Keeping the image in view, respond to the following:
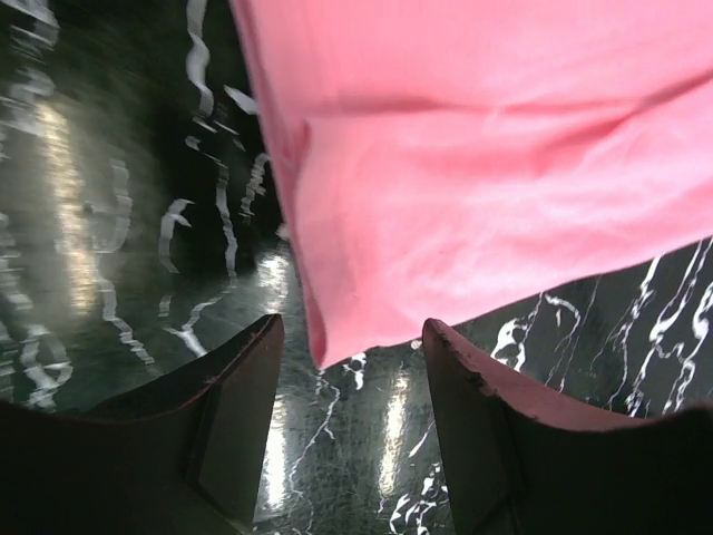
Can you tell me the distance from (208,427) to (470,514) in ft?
0.191

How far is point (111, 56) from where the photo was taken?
125 millimetres

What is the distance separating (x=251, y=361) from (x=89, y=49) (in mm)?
100

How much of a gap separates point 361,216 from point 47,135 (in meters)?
0.103

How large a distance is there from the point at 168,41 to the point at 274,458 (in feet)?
0.599

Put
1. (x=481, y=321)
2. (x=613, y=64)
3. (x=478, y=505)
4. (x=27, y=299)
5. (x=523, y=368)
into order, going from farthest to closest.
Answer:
1. (x=523, y=368)
2. (x=481, y=321)
3. (x=613, y=64)
4. (x=27, y=299)
5. (x=478, y=505)

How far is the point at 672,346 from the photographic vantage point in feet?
0.996

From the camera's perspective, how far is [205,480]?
0.076 m

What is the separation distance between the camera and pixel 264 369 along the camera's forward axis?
122mm

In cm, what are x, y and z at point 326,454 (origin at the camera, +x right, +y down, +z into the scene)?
(-1.6, 9.5, 22.5)

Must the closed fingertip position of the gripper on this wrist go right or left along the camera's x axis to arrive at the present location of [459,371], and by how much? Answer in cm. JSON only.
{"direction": "right", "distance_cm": 2.6}

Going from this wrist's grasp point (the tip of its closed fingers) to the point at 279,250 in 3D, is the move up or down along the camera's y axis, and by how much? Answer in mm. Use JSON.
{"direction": "up", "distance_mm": 28}

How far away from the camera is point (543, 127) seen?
177mm

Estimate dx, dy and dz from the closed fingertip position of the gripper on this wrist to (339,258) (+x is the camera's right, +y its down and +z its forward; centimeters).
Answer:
(-0.6, -2.5, 2.2)

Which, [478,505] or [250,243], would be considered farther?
[250,243]

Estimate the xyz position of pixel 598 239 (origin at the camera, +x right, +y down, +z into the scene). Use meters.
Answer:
(0.124, -0.017, 0.222)

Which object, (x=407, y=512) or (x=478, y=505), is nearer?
(x=478, y=505)

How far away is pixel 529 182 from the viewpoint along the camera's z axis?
185 millimetres

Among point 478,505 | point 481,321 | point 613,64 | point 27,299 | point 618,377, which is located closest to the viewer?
point 478,505

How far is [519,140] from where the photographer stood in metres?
0.176

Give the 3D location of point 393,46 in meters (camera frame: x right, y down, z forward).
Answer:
(0.012, -0.075, 0.144)

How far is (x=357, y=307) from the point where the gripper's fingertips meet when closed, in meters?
0.033

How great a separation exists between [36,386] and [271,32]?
0.486 feet

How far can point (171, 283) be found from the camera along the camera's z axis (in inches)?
6.24

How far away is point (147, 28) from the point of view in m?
0.125

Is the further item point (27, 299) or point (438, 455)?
point (438, 455)

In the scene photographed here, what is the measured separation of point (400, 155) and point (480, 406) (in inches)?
4.05
